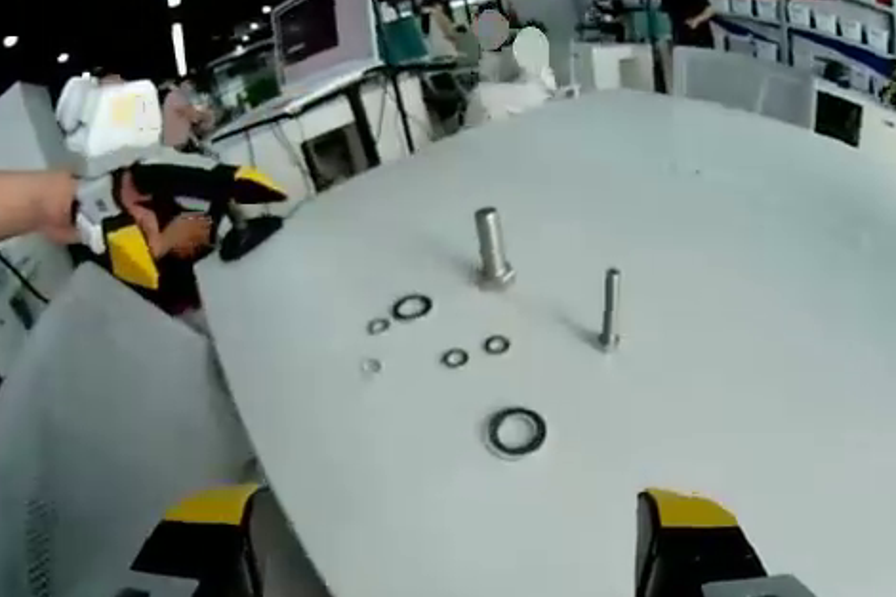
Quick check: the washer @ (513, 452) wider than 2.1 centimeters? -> Yes.
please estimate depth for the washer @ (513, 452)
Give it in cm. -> About 21.2 centimeters.
